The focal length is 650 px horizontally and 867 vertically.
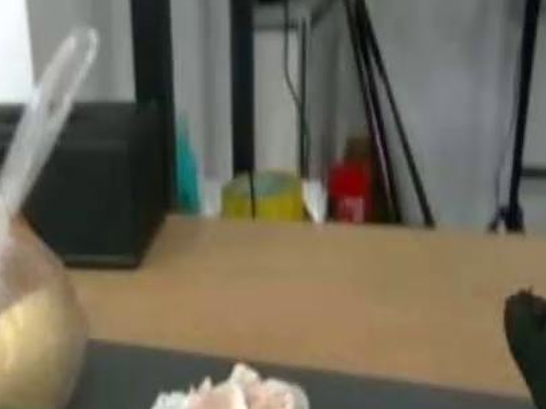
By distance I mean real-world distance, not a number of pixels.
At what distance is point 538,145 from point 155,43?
2485 mm

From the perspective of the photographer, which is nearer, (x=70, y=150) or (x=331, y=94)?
(x=70, y=150)

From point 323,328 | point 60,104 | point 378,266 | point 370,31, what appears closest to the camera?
point 60,104

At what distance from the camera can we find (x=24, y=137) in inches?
14.00

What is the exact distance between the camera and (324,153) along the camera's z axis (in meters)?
2.809

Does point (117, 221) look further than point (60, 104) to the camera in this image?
Yes

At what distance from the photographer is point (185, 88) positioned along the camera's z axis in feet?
3.666

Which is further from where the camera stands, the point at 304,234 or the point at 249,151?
the point at 249,151

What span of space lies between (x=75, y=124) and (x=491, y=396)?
0.387m

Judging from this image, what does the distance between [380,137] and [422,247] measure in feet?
7.490

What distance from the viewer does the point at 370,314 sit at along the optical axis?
0.508 m

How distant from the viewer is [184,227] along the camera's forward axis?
0.666 m

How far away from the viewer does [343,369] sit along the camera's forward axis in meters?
0.440

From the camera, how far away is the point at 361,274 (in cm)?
57.0

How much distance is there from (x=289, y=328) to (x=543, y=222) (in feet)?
9.053

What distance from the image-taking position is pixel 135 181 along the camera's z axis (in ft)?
1.878

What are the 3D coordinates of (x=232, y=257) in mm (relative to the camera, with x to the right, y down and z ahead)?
(-39, 36, 604)

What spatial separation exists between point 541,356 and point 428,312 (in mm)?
404

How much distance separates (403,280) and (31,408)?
0.325m

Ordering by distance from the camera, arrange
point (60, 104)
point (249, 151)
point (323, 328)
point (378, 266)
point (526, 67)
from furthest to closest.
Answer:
point (526, 67) → point (249, 151) → point (378, 266) → point (323, 328) → point (60, 104)

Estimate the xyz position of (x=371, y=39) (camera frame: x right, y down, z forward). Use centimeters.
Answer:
(37.5, -48.8, 274.4)

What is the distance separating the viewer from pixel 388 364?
0.448 metres

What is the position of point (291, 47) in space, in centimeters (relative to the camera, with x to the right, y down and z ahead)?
(3.9, -31.1, 180.1)
